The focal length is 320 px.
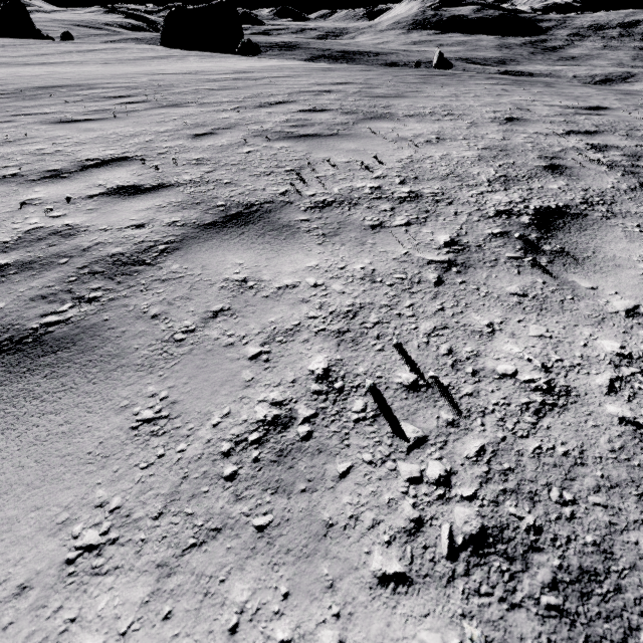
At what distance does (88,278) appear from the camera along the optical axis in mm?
1773

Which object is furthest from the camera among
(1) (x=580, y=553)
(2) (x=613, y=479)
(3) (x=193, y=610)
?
(2) (x=613, y=479)

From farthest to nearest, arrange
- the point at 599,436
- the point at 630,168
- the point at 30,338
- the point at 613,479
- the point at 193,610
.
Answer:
the point at 630,168, the point at 30,338, the point at 599,436, the point at 613,479, the point at 193,610

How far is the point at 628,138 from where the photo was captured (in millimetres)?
4391

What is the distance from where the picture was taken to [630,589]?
76 cm

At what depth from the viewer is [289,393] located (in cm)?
119

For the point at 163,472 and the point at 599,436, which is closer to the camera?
the point at 163,472

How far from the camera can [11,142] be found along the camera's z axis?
4.22m

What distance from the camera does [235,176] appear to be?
3.02 meters

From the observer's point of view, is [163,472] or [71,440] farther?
[71,440]

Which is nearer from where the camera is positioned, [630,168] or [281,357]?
[281,357]

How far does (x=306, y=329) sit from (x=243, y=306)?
0.36 m

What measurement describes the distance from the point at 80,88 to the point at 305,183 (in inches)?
402

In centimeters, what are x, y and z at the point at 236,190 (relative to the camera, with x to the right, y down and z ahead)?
(-73, -112, 275)

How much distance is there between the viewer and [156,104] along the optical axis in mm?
6496

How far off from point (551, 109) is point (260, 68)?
42.4ft

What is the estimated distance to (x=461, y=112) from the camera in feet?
18.7

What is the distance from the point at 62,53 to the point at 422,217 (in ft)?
152

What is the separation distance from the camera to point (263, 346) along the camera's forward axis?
138 cm

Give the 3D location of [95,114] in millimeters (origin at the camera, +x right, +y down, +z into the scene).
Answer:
(-4083, -3756, 5820)

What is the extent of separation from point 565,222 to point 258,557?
105 inches

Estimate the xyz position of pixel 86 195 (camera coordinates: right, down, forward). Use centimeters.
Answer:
(-196, -105, 269)

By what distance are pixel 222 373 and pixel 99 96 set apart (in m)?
9.62
